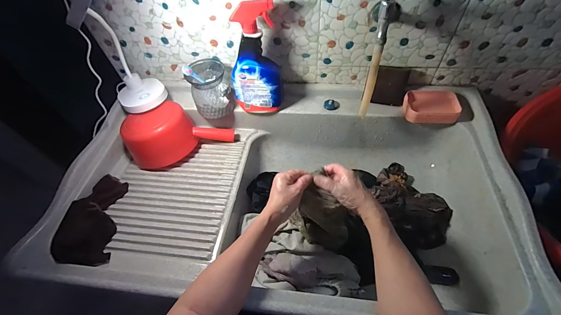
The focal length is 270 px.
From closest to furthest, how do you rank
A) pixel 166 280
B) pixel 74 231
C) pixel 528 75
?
pixel 166 280
pixel 74 231
pixel 528 75

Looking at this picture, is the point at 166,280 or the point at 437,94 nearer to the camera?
the point at 166,280

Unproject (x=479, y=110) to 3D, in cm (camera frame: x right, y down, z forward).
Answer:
(49.0, -11.7, 65.7)

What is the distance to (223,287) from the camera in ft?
1.391

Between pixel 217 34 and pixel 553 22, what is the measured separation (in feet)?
2.418

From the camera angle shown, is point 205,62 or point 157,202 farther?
point 205,62

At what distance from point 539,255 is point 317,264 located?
1.282 ft

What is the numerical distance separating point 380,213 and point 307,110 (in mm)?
360

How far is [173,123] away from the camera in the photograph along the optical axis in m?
0.671

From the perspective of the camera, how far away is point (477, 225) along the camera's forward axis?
0.590 m

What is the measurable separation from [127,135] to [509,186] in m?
0.865

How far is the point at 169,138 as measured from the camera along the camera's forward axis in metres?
0.673

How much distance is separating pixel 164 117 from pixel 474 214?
2.527ft

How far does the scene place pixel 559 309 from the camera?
411 millimetres

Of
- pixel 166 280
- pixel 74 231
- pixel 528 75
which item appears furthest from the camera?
pixel 528 75

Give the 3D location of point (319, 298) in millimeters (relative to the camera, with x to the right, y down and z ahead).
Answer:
(67, 240, 453)

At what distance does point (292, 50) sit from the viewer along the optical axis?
0.682 metres

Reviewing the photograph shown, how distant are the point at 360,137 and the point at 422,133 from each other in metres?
0.160

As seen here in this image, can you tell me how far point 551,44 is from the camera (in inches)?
23.34

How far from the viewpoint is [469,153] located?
24.83 inches

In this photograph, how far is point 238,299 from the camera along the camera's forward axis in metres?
0.431

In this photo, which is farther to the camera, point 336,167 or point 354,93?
point 354,93

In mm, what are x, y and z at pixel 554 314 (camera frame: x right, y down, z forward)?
(426, 245, 414)
